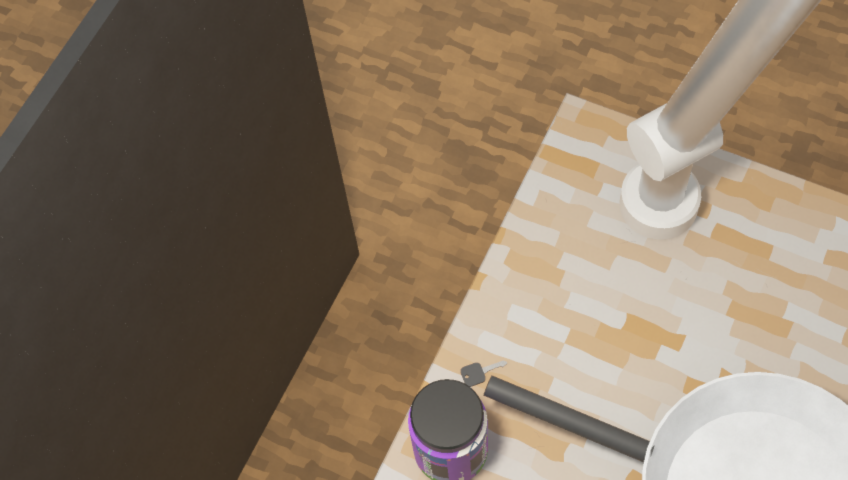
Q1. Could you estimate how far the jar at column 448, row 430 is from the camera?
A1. 1.21 m

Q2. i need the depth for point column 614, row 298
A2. 1.38 m

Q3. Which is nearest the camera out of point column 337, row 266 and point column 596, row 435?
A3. Point column 596, row 435

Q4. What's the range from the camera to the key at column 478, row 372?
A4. 1.35 m

